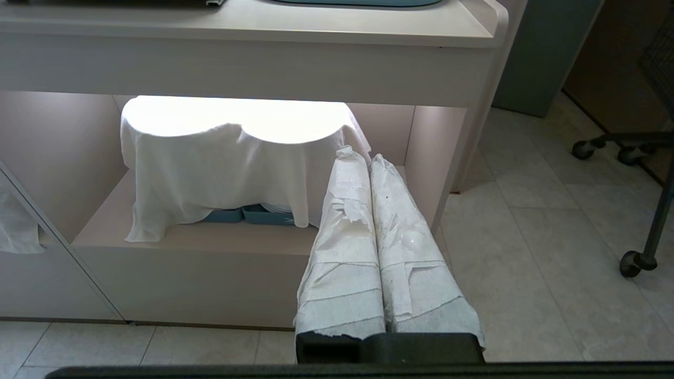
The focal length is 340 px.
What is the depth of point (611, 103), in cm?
194.8
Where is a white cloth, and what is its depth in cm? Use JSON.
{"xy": [221, 153], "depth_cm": 75.4}
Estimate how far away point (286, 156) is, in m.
0.717
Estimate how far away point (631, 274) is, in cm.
124.4
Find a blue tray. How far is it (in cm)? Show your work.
Location: (221, 215)
Opposite edges: (209, 215), (243, 215)
Span in pixels = 243 - 209 = 34 px
Actual span ≈ 8.4 cm
Depth = focal length * actual span / span in pixels = 340 * 8.4 / 34 = 84.0 cm
